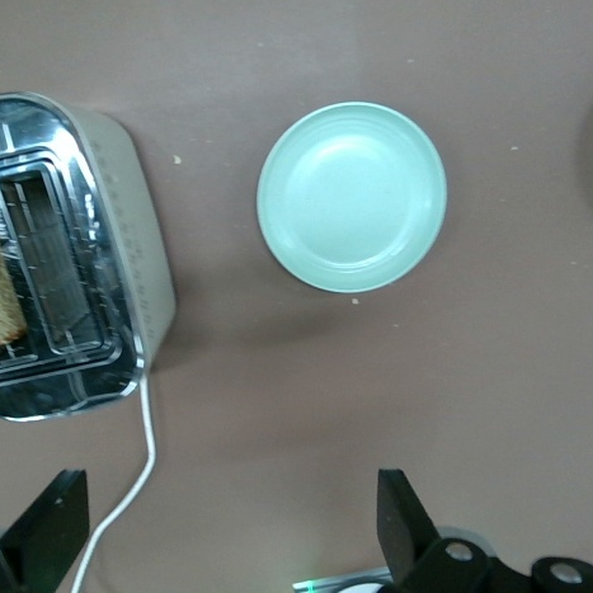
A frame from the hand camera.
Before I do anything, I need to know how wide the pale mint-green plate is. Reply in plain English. Somewhere near 0.200 m.
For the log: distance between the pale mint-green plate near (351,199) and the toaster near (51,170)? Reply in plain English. I get 0.310 m.
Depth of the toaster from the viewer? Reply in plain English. 0.351 m, roughly.
